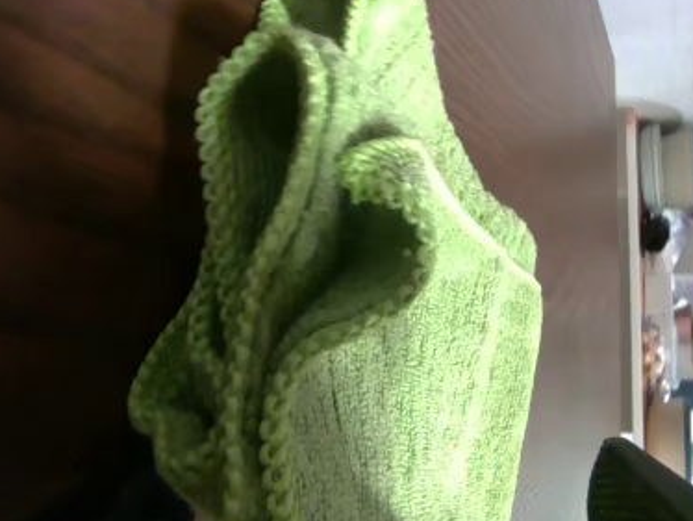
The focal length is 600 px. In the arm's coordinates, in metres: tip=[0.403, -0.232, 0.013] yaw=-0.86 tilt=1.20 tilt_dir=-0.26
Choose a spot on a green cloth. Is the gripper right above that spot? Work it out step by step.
Green cloth: pixel (332, 392)
Where the gripper would land: (349, 460)
Offset right in the image ≈ -0.006 m
Offset up in the image ≈ 0.012 m
Image right, in the arm's axes = (cos(yaw), sin(yaw)) = (cos(-0.86), sin(-0.86)) = (0.652, -0.758)
Image up, in the arm's axes = (-sin(yaw), cos(yaw)) = (0.758, 0.652)
Move = offset right * image right + offset up * image up = -0.006 * (0.652, -0.758) + 0.012 * (0.758, 0.652) = (0.005, 0.012) m
Goal = tip + move = (0.403, -0.232) + (0.005, 0.012) = (0.408, -0.220) m
Distance to move = sqrt(0.005^2 + 0.012^2) = 0.013 m
Lined up (within 0.02 m)? 0.013 < 0.02, so yes
